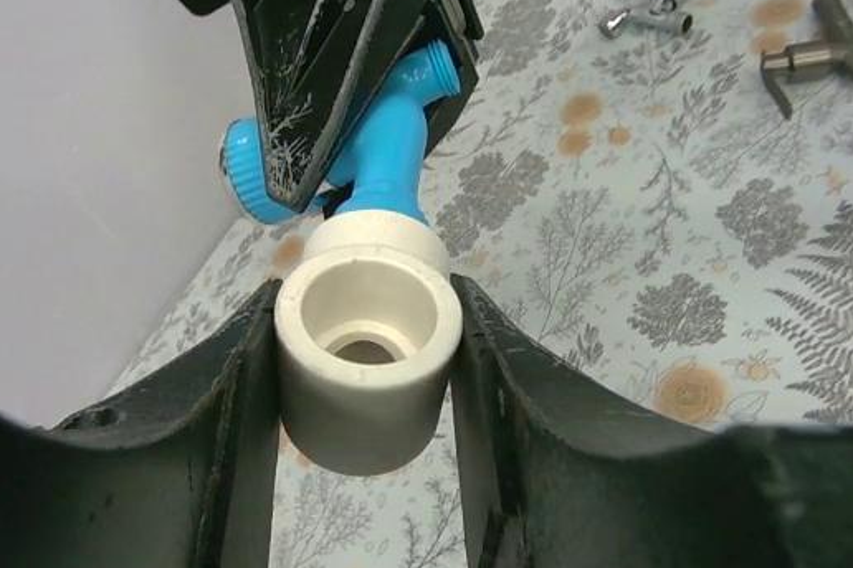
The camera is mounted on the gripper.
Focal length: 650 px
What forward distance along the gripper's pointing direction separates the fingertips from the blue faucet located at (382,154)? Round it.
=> 5 centimeters
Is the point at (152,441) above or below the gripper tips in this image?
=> below
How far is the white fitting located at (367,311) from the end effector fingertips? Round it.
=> 1 centimeter
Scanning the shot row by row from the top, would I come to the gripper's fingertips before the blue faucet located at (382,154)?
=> no
